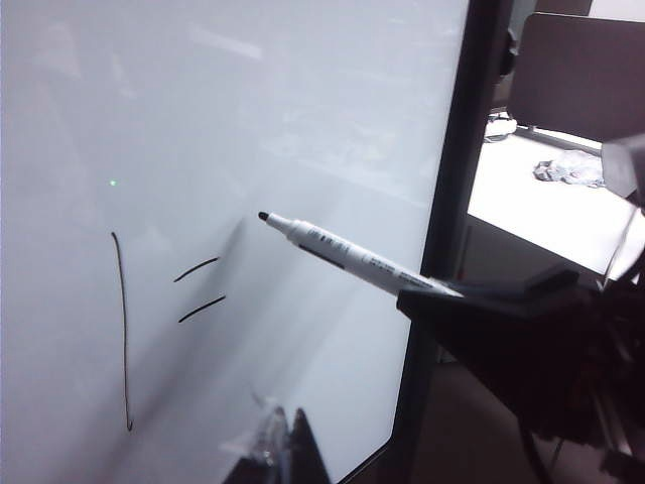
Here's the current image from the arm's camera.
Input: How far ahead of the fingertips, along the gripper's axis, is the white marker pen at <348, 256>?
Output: To be level with the white marker pen at <348, 256>, the gripper must still advance 5.5 inches.
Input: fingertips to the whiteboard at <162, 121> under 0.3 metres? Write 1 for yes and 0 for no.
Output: 1
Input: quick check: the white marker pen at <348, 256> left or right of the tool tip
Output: In this image, the white marker pen at <348, 256> sits on the gripper's right.
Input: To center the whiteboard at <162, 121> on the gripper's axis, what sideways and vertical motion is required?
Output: The sideways and vertical offset from the gripper's axis to the whiteboard at <162, 121> is 2.7 inches to the left and 1.0 inches up.
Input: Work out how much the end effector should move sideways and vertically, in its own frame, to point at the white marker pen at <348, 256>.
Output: The in-plane displacement from the gripper axis to the white marker pen at <348, 256> amounts to 0.7 inches to the right and 1.7 inches down.
